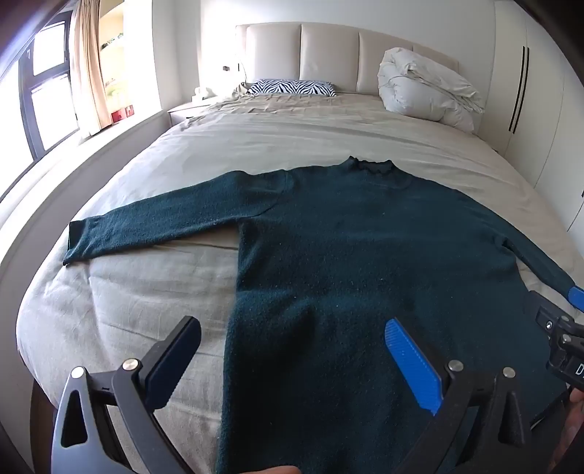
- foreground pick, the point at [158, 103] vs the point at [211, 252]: point at [211, 252]
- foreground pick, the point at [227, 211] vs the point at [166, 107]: point at [227, 211]
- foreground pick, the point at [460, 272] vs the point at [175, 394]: point at [175, 394]
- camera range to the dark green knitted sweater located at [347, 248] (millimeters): 281
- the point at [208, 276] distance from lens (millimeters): 248
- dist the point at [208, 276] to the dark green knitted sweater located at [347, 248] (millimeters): 174
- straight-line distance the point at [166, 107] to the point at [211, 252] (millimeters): 2113
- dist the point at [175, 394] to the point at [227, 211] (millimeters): 253
